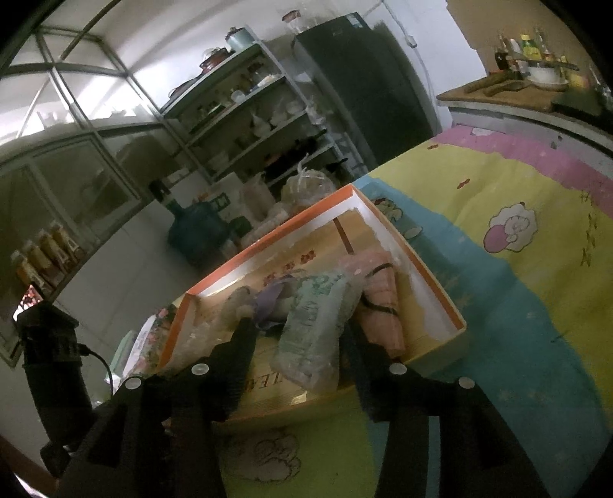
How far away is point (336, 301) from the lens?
0.136 m

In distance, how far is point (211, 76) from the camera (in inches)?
52.25

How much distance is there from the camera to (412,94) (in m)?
1.378

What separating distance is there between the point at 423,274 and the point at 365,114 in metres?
1.744

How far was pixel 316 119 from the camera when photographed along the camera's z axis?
1.558 metres

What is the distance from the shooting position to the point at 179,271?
0.955m

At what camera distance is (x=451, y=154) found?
24.8 cm

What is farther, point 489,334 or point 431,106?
point 431,106

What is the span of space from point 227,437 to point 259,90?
195.3 centimetres

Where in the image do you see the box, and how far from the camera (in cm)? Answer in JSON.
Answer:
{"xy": [418, 264], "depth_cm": 13.6}

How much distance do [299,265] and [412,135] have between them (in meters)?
1.881

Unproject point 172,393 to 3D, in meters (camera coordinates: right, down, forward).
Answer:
(-0.044, 0.045, 0.062)

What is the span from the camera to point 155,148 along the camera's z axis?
1.416 m

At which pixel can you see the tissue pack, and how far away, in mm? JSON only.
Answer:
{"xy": [314, 333], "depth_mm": 132}

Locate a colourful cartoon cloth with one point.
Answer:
[517,215]

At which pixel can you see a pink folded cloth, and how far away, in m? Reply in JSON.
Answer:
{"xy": [383, 303], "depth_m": 0.141}

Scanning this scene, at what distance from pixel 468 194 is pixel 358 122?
162.1cm

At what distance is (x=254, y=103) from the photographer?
1.660 m

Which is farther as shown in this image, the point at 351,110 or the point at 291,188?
the point at 351,110

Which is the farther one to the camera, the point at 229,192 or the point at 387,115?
the point at 387,115

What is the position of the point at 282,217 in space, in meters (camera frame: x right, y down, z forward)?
(-0.080, -0.183, 0.953)
